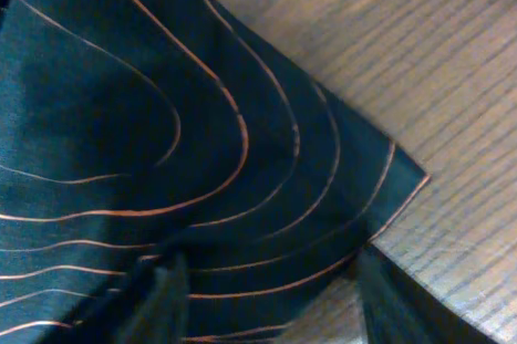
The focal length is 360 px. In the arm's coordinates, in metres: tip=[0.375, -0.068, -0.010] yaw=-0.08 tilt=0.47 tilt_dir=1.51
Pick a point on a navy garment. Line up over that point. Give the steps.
Navy garment: pixel (134, 141)
Where the gripper would land: (269, 275)
Gap right in the image ≈ -0.034 m
Gap up in the image ≈ 0.035 m
Image right, in the arm's axes = (cos(yaw), sin(yaw)) = (cos(-0.08), sin(-0.08)) = (0.997, -0.080)
Image up, in the arm's axes = (-sin(yaw), cos(yaw)) = (0.080, 0.997)
Move = gap right × image right + gap up × image up = -0.034 × (0.997, -0.080) + 0.035 × (0.080, 0.997) = (-0.031, 0.038) m
New position = tip + move = (0.375, -0.068) + (-0.031, 0.038) = (0.344, -0.030) m
Distance to move = √((-0.031)² + 0.038²) = 0.049 m
Lined up already (within 0.02 m)? 0.049 ≥ 0.02, so no
